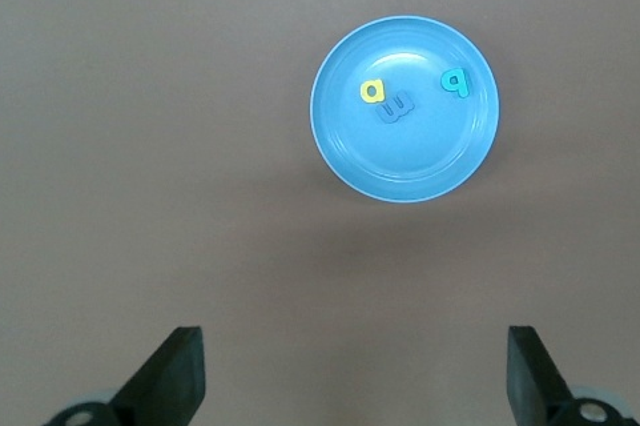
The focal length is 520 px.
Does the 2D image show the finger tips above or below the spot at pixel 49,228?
below
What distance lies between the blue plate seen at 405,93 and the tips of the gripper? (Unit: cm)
roughly 41.0 centimetres
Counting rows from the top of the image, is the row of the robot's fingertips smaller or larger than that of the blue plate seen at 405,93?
larger
